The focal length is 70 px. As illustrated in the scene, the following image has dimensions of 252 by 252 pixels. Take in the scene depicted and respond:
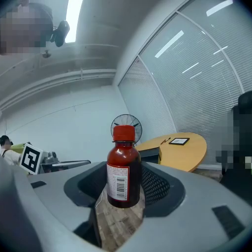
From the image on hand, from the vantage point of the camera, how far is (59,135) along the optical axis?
1.381 metres

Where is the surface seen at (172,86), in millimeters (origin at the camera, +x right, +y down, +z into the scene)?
(723, -616, 983)

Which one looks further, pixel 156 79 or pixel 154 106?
pixel 154 106

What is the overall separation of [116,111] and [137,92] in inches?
33.10

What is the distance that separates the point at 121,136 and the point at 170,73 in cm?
135.2

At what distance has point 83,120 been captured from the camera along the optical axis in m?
1.727

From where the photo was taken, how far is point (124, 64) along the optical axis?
5.218 feet

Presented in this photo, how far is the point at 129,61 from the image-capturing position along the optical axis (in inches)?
56.51

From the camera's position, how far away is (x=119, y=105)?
7.395ft

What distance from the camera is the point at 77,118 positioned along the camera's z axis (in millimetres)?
1667

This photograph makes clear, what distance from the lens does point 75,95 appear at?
5.715ft

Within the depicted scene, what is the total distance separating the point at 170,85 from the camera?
39.56 inches

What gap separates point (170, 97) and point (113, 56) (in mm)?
2096

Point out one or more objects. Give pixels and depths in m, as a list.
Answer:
- small glossy bottle [123,170]: 0.087 m

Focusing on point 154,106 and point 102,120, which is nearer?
point 154,106

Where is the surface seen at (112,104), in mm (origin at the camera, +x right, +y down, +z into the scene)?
(-406, -647, 2173)

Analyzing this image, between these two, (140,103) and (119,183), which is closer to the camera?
(119,183)

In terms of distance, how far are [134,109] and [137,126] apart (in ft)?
1.564
